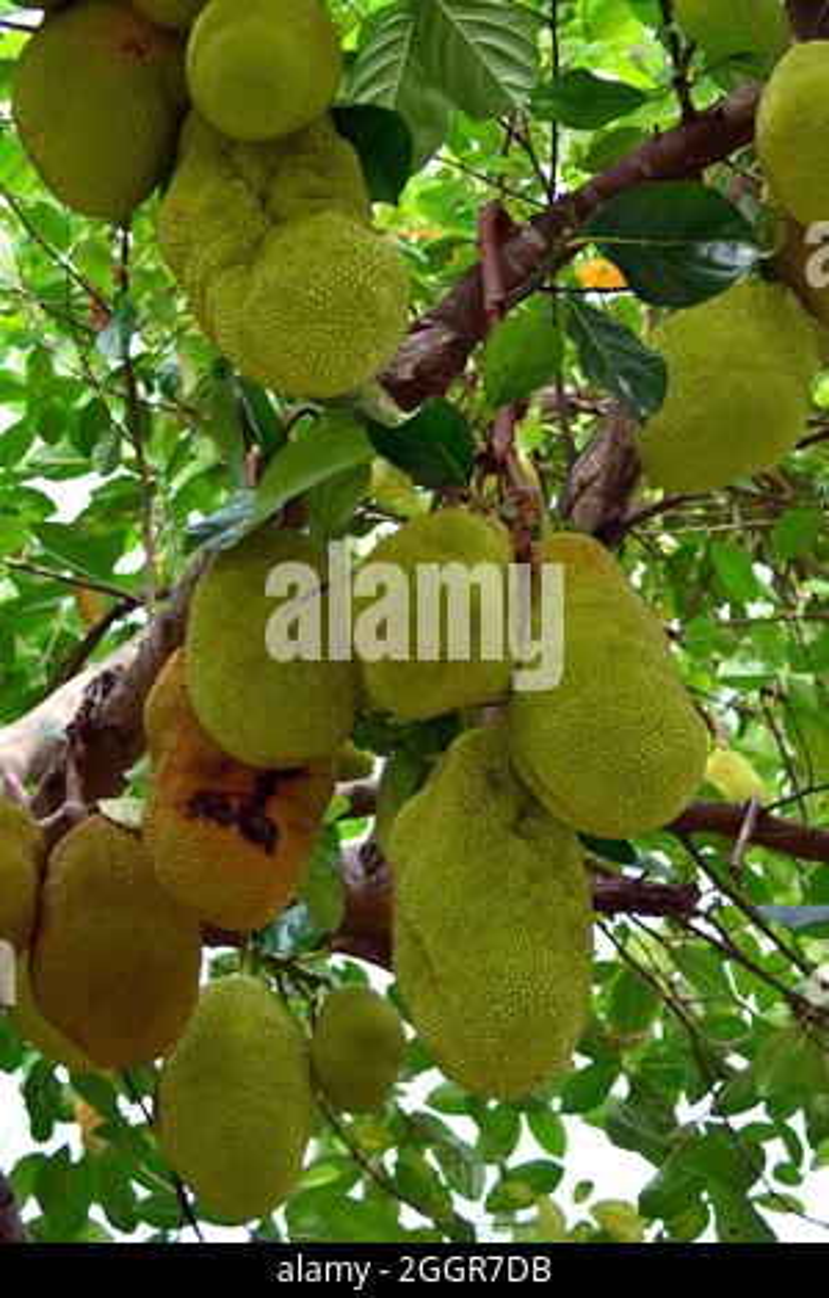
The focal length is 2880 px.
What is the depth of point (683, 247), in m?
2.85
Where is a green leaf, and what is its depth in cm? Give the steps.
Location: (675, 241)
Edge pixels: (587, 225), (761, 255)
Apparent span = √((761 - 587)² + (255 - 225)²) = 177 px
Physical span ≈ 17.5 cm
Distance from the camera = focal length · physical span / apparent span = 2880 · 17.5 / 177 = 284.7 cm
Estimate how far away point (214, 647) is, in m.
2.94
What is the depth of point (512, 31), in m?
3.02
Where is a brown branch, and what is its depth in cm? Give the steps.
Location: (556, 247)
Edge pixels: (385, 382), (758, 86)
Apparent span = √((758 - 385)² + (382 - 86)²) = 476 px
Physical span ≈ 50.4 cm
Distance from the camera = focal length · physical span / apparent span = 2880 · 50.4 / 476 = 304.9 cm
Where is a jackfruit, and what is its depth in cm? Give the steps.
Location: (490, 923)
Edge pixels: (465, 733), (512, 1097)
Apparent span = √((512 - 465)² + (1097 - 733)²) = 367 px
Physical span ≈ 34.5 cm
Distance from the camera = focal length · physical span / apparent span = 2880 · 34.5 / 367 = 270.7 cm
